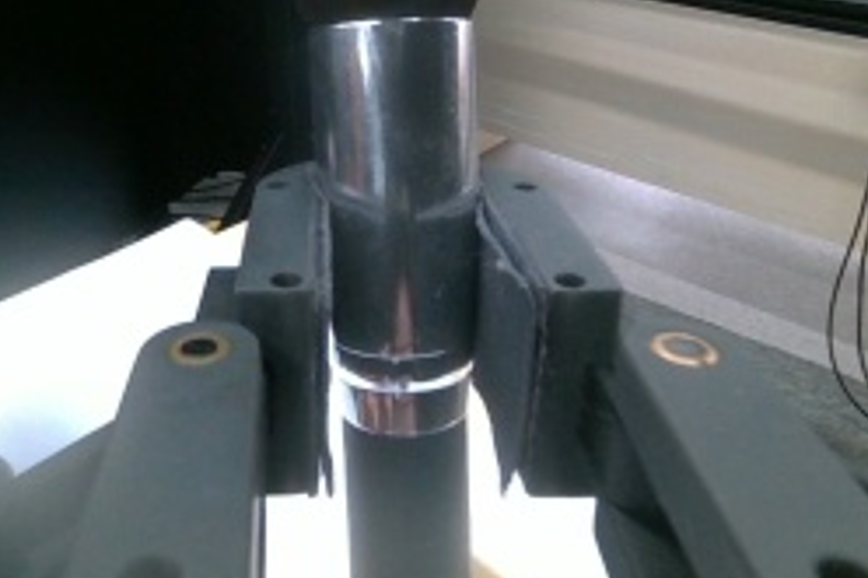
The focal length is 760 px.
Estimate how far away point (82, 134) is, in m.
1.160
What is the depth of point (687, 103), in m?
1.341
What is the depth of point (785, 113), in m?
1.229
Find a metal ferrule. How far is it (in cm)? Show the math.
Pixel: (393, 68)
Opposite edges: (389, 23), (407, 432)
Span in pixels = sqrt((407 - 389)**2 + (432 - 23)**2) = 409 px
Real span ~ 4.6 cm
Depth = focal length * real span / span in pixels = 760 * 4.6 / 409 = 8.5 cm
